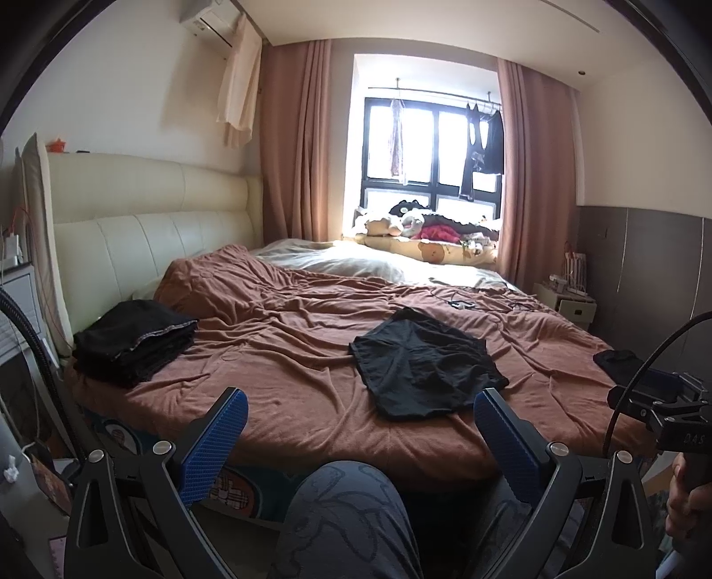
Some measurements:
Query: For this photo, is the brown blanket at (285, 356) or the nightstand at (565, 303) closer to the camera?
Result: The brown blanket.
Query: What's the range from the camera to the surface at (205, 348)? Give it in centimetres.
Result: 63.9 cm.
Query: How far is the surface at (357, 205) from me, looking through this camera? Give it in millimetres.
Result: 2496 mm.
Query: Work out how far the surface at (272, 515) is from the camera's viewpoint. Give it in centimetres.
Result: 40.7 cm.
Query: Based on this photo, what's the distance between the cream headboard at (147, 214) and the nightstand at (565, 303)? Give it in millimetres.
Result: 2340 mm.
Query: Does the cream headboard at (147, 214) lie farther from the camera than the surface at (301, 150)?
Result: No.
